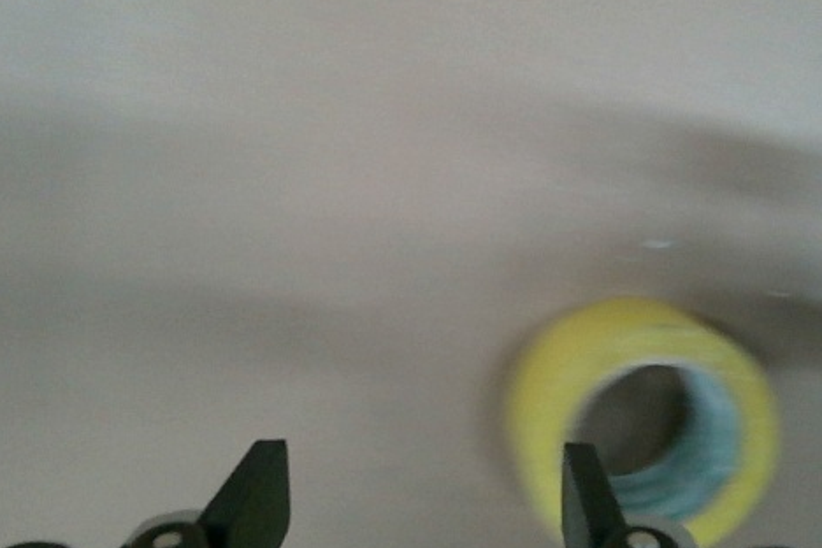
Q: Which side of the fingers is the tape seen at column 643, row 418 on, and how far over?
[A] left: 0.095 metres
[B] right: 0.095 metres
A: [B] right: 0.095 metres
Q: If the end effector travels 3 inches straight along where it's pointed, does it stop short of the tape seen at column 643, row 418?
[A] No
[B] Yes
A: [B] Yes
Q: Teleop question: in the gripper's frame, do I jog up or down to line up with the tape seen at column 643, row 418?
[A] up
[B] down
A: [B] down
